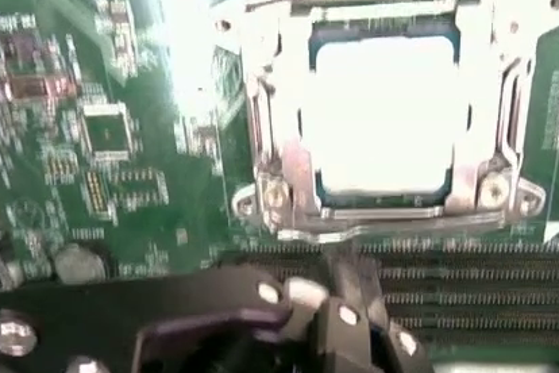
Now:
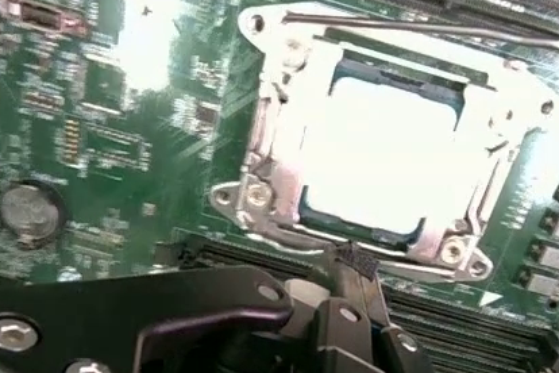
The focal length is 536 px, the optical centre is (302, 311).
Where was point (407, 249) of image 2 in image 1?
[444, 204]
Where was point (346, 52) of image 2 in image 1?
[315, 24]
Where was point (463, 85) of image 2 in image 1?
[453, 13]
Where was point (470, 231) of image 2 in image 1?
[508, 165]
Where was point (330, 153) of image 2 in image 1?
[332, 130]
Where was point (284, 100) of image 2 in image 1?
[271, 91]
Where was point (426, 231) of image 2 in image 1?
[456, 182]
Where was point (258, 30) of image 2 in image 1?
[227, 30]
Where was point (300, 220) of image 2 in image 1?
[325, 206]
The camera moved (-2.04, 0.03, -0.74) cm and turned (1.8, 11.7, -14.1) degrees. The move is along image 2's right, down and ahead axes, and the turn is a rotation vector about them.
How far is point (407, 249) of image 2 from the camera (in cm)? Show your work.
In image 1: (444, 204)
Lens distortion: small
Corrected for the turn = (444, 204) rotated by (-1.8, -11.7, 14.1) degrees = (351, 248)
Parallax in x = 351 − 407 = -56 px
Pixels from centre = 351 − 302 = 49 px
Depth = (focal length × move right − pixels from centre × move ahead) ÷ parallax = (536 × (-2.04) − 49 × (-0.74)) ÷ (-56) = (-1093.44 − (-36.26)) ÷ (-56) = -1057.18 ÷ (-56) = 18.9 cm
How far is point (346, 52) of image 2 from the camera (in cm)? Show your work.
In image 1: (315, 24)
Lens distortion: small
Corrected for the turn = (315, 24) rotated by (-1.8, -11.7, 14.1) degrees = (274, 43)
Parallax in x = 274 − 346 = -72 px
Pixels from centre = 274 − 302 = -28 px
Depth = (focal length × move right − pixels from centre × move ahead) ÷ parallax = (536 × (-2.04) − (-28) × (-0.74)) ÷ (-72) = (-1093.44 − 20.72) ÷ (-72) = -1114.16 ÷ (-72) = 15.5 cm
